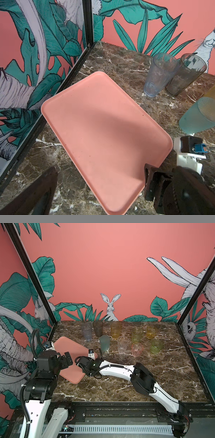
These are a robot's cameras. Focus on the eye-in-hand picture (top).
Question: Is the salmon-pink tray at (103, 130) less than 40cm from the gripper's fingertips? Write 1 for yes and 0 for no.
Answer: 1

